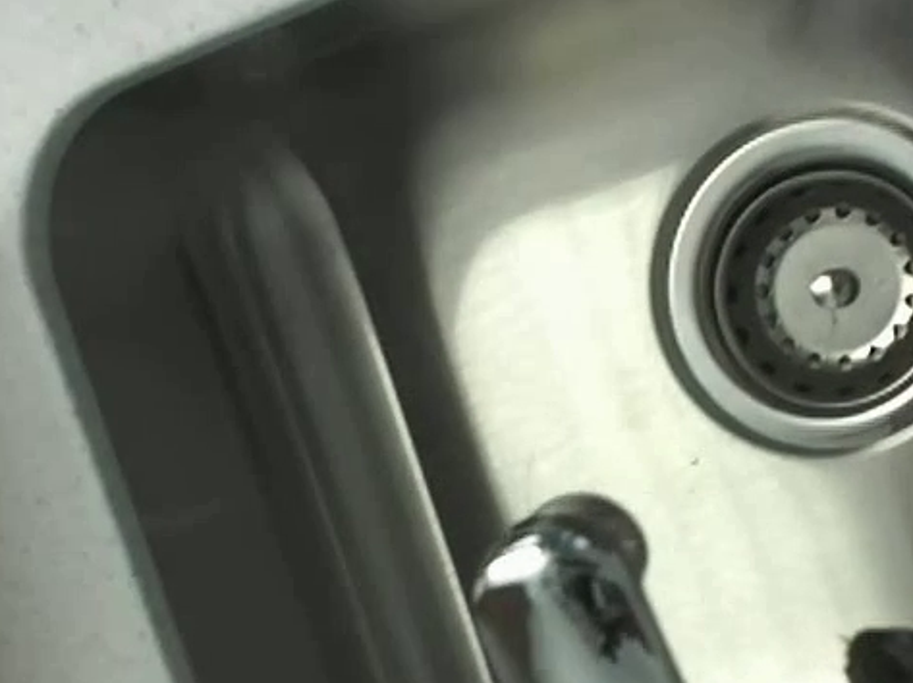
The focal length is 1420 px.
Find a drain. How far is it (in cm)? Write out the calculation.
Pixel: (836, 247)
Opposite edges: (830, 116), (830, 452)
Apparent size = 452 - 116 = 336 px
Actual size: about 11.6 cm
Distance from the camera = focal length * actual size / apparent size = 1420 * 11.6 / 336 = 49.0 cm
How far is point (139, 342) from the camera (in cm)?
43.8
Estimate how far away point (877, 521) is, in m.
0.511
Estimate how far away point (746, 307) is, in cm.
51.1
